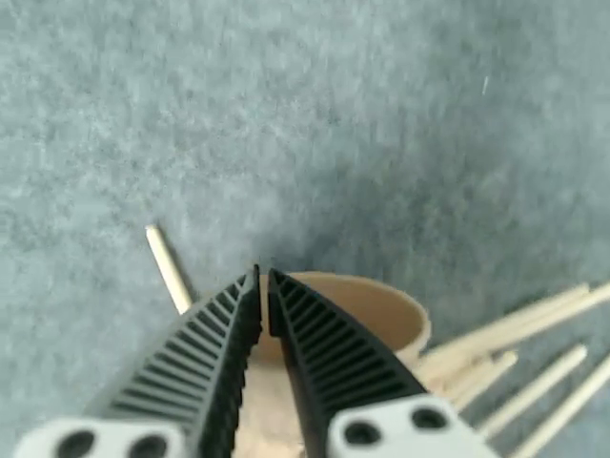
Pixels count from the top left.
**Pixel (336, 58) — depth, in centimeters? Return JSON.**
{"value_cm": 17}

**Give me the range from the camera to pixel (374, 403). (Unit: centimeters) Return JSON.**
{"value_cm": 8}

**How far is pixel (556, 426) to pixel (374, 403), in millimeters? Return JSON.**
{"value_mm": 157}

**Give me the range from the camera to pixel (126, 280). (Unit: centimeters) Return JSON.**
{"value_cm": 18}

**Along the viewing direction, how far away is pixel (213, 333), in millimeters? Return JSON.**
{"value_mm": 101}

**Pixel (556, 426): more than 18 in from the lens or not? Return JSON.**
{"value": false}

